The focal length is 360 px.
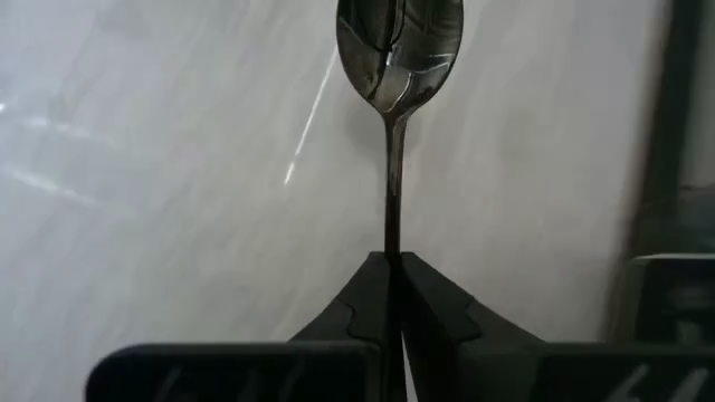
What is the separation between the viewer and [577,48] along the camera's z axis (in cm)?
14.8

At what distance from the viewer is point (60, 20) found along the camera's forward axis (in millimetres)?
148

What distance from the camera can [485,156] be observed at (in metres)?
0.140

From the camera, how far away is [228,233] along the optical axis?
134 millimetres

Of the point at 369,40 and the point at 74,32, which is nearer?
the point at 369,40

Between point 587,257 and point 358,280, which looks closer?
point 358,280

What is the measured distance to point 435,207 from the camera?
136 mm

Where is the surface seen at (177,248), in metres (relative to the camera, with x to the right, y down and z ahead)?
(-0.068, 0.016, 0.133)

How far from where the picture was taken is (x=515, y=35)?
0.149 metres

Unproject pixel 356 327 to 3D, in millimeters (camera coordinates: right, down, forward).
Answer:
(-1, 21, 62)

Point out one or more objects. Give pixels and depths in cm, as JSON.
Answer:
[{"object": "silver-bowled spoon", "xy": [398, 50], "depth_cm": 9.3}]

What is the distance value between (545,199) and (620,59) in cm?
6.9

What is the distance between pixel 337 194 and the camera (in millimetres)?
137

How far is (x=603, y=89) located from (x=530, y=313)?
9.5 cm

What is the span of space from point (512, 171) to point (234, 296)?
0.374ft

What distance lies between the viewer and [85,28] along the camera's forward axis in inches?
5.81

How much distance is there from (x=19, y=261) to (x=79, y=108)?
0.062 meters
